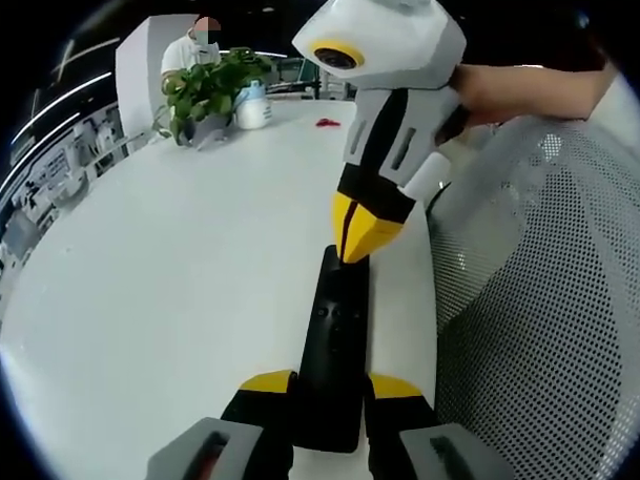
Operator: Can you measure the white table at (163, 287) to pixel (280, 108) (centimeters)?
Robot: The distance is about 102.7 centimeters.
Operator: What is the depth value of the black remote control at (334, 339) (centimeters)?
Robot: Its depth is about 11.6 centimeters.
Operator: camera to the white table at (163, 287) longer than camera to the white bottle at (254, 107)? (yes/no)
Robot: No.
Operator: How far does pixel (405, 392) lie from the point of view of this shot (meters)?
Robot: It's 0.074 meters away.
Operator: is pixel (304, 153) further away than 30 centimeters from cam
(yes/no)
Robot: Yes.
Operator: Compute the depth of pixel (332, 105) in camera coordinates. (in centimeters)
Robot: Its depth is about 100.7 centimeters.
